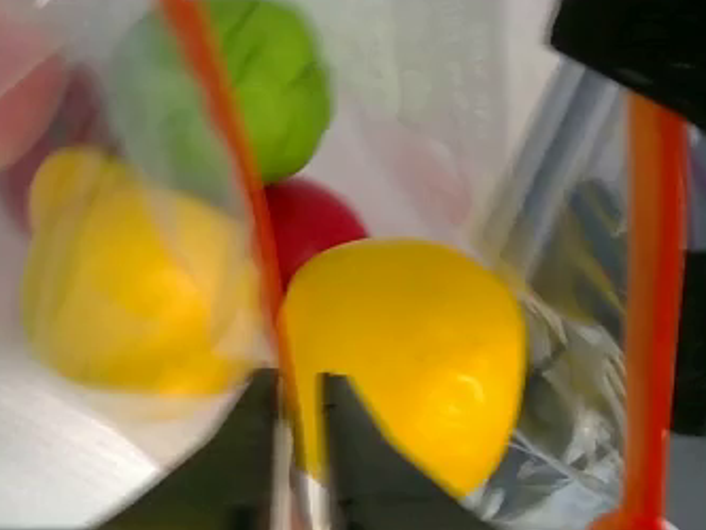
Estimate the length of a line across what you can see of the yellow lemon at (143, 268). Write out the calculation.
True span ≈ 5.8 cm
Opposite edges: (134, 389), (151, 184)
Span in the image = √((151 − 134)² + (389 − 184)²) = 206 px
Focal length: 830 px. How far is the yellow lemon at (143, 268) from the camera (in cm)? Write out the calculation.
Depth = focal length × true span / span in the image = 830 × 5.8 / 206 = 23.4 cm
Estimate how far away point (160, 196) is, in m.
0.23
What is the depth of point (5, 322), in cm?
35.8
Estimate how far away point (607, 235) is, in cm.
52.1
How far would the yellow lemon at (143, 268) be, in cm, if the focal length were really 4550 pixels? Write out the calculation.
Depth = focal length × true span / span in the image = 4550 × 5.8 / 206 = 128.1 cm
